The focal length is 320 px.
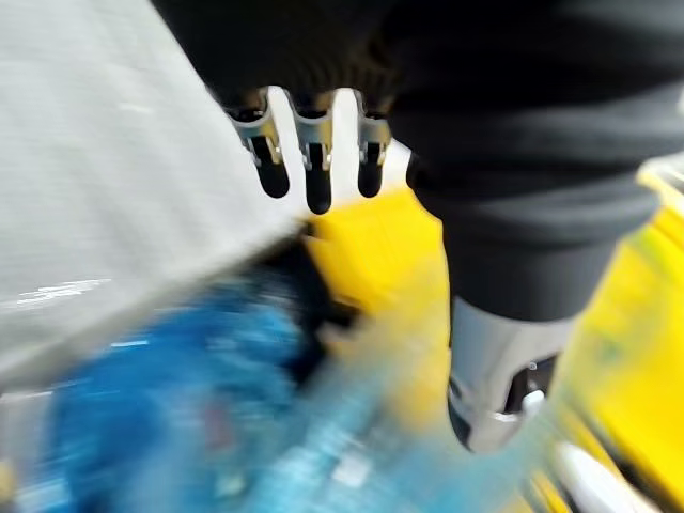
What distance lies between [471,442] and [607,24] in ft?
0.487

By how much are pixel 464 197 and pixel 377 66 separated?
0.101ft

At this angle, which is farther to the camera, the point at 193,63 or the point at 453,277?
the point at 453,277

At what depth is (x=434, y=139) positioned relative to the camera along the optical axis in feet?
0.211

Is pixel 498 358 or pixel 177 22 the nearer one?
pixel 177 22

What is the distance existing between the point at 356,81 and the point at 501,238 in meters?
0.046

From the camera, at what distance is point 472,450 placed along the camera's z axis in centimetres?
14.5

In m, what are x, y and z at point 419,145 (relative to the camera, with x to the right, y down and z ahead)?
(0.014, -0.025, 0.069)

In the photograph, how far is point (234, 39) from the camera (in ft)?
0.203

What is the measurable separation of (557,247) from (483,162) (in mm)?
30

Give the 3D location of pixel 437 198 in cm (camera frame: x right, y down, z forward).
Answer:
(2.0, -1.5, 7.5)

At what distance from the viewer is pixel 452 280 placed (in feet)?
0.325

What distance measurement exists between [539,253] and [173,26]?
0.302 ft

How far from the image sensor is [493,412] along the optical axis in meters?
0.121

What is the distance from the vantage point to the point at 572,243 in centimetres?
7.2

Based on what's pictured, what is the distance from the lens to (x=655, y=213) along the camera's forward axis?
68 mm

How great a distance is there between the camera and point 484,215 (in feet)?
0.224

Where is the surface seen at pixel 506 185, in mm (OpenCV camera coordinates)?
(30, -16, 65)

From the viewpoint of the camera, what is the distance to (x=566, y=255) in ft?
0.257

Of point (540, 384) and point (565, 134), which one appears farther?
point (540, 384)
